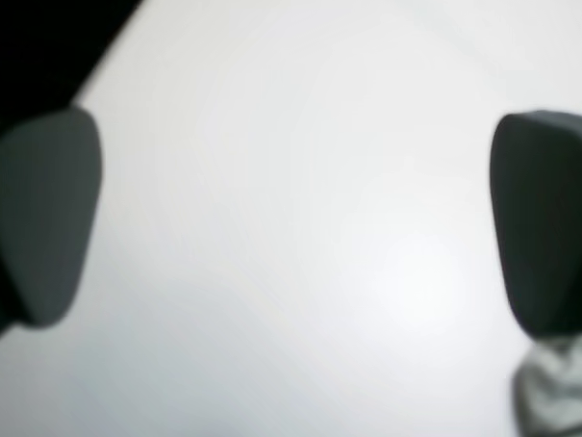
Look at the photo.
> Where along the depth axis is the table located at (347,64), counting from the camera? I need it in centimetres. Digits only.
37.1
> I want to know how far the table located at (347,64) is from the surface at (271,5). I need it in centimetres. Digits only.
9.0
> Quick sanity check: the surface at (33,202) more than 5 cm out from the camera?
yes
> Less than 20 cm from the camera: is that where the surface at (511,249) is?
yes
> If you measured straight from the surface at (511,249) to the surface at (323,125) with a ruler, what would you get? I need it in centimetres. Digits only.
26.7
